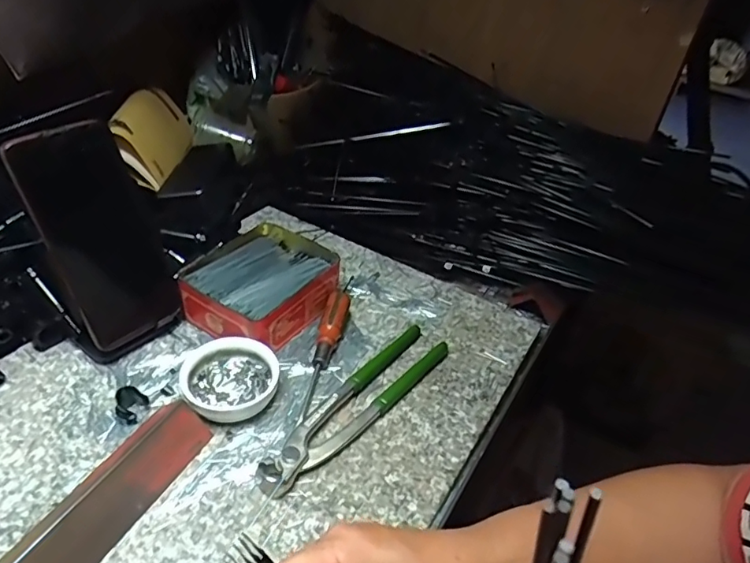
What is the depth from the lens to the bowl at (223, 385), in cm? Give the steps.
Edge pixels: (178, 380), (279, 380)
True size across the line of sight ≈ 7.8 cm
Size in pixels = 279 - 178 = 101 px
Focal length ≈ 540 px
Depth = focal length * true size / size in pixels = 540 * 7.8 / 101 = 41.7 cm
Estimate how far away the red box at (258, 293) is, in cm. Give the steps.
Edge pixels: (177, 282), (339, 282)
True size across the line of sight ≈ 15.0 cm
Size in pixels = 339 - 177 = 162 px
Depth = focal length * true size / size in pixels = 540 * 15.0 / 162 = 50.0 cm
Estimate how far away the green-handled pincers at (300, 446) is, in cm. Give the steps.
Edge pixels: (267, 495), (441, 342)
True size across the line of sight ≈ 18.3 cm
Size in pixels = sqrt((441 - 267)^2 + (495 - 342)^2) = 232 px
Depth = focal length * true size / size in pixels = 540 * 18.3 / 232 = 42.6 cm
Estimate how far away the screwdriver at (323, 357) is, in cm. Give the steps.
Edge pixels: (351, 278), (302, 422)
True size across the line of sight ≈ 12.8 cm
Size in pixels = sqrt((351 - 302)^2 + (422 - 278)^2) = 152 px
Depth = focal length * true size / size in pixels = 540 * 12.8 / 152 = 45.5 cm
